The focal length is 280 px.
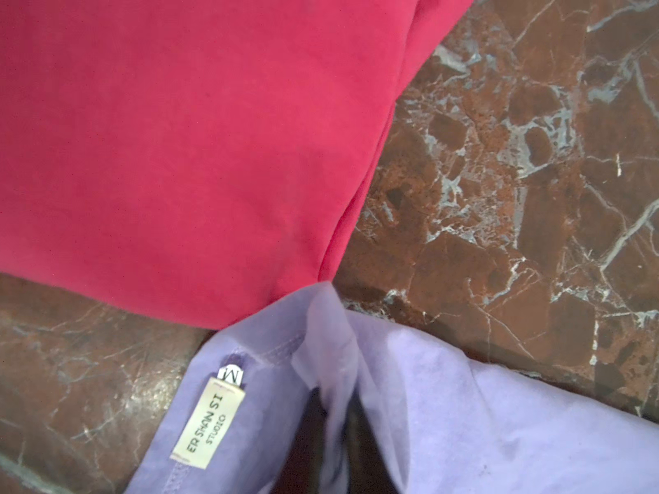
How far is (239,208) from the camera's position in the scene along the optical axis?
3.75 inches

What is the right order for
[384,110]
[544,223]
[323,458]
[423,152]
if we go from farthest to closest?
[544,223] > [423,152] > [384,110] > [323,458]

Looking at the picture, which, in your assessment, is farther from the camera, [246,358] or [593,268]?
[593,268]

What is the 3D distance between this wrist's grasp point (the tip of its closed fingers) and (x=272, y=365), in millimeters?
37

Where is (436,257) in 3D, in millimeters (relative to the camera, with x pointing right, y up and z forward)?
(55, -5, 140)

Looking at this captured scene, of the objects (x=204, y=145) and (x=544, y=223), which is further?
(x=544, y=223)

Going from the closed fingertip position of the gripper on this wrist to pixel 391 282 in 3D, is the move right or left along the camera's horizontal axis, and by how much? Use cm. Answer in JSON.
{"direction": "right", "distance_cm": 3.0}

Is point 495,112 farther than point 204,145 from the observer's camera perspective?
Yes

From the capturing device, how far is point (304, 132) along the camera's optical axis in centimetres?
9.6

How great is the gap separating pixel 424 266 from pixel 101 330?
14.4cm

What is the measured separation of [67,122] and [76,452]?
0.123 metres

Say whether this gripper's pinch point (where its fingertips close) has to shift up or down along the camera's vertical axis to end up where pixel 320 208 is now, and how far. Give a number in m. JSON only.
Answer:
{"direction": "up", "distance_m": 0.064}

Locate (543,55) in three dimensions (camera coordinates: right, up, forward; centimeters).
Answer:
(10.9, 9.2, 13.9)

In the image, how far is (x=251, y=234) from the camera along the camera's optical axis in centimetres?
9.9

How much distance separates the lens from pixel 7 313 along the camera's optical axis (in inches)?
4.16

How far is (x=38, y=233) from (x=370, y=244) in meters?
0.114

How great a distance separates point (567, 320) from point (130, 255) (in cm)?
22.3

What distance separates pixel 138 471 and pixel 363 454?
11.5 centimetres

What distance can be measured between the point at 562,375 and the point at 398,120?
17.6 centimetres

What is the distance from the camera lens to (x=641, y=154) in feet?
0.525

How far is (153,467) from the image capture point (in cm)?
12.1

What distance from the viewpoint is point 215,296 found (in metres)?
0.101

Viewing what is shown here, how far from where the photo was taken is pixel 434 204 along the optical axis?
13.6 centimetres

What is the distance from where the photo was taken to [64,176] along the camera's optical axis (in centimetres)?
7.9

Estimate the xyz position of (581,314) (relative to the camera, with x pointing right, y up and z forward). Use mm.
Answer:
(154, -38, 166)

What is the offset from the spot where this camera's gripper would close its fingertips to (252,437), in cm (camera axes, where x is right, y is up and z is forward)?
(-3.5, -2.9, 3.0)

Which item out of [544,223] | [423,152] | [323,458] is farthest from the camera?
[544,223]
